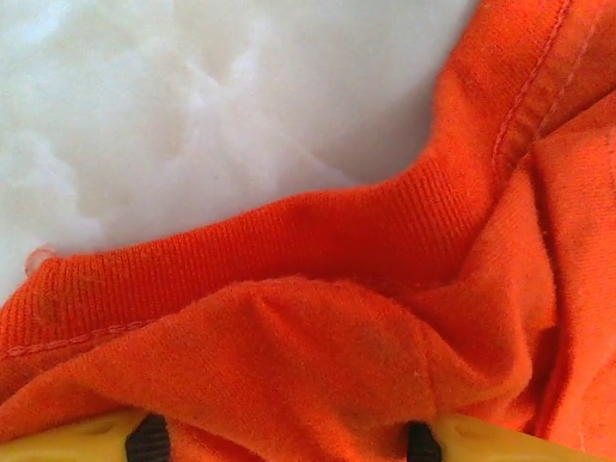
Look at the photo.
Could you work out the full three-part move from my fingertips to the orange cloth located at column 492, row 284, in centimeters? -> 4.0 cm right, 2.8 cm up, 1.0 cm forward
